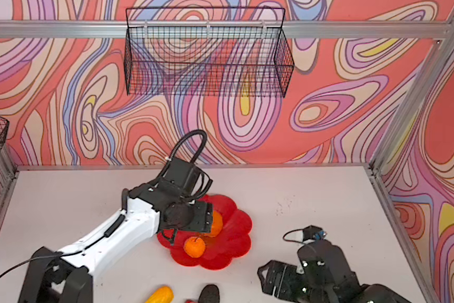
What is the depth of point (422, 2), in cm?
90.3
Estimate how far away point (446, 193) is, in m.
0.96
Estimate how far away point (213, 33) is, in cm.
91.4
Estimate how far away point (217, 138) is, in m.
1.21
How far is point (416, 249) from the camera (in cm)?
108.9
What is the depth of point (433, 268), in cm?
102.4
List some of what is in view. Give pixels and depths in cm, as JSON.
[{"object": "dark fake avocado", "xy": [209, 298], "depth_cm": 90.6}]
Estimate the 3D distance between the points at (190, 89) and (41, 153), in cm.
52.3
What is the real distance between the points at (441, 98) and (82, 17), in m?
0.94
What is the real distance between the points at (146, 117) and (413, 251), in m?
0.86
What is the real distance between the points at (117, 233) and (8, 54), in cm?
67.8
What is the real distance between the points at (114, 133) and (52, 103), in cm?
19.6
